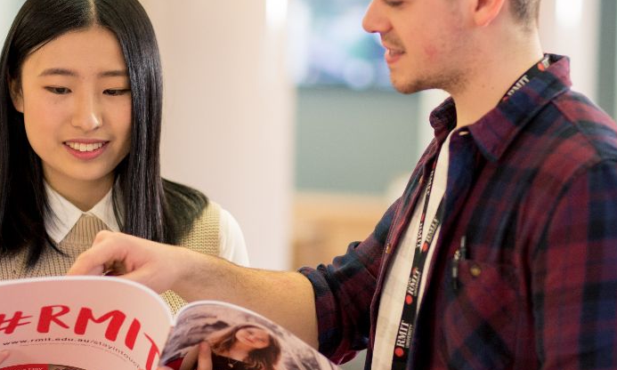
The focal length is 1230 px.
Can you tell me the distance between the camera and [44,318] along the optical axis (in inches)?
54.5

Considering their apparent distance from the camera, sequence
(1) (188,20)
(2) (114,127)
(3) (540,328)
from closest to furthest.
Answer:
(3) (540,328) → (2) (114,127) → (1) (188,20)

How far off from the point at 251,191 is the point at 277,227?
0.52 ft

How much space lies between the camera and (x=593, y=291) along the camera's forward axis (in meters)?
1.21

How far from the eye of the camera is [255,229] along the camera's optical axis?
9.90ft

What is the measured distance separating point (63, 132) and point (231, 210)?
137 cm

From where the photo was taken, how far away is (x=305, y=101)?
1022 cm

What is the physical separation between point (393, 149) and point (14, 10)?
324 centimetres

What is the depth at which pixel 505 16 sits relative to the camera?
137 centimetres

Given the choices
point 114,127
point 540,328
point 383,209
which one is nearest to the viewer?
point 540,328

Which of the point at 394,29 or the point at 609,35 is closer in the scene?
the point at 394,29

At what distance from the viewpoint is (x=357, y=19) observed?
10213mm

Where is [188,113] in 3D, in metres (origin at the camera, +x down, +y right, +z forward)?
(-0.17, -0.28, 2.83)

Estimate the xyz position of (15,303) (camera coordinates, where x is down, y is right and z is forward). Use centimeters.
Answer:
(13, -32, 134)

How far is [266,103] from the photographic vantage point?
3020 mm

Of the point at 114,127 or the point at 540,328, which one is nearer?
the point at 540,328

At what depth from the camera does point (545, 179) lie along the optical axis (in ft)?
4.16

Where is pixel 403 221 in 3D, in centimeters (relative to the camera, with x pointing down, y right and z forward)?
(4, 12, 151)

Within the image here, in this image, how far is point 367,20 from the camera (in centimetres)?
142

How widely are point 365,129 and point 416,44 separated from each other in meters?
8.71

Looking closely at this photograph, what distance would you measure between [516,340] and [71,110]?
2.13 ft

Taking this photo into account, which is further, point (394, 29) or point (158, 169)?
point (158, 169)

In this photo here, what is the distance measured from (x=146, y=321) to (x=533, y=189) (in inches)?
17.7
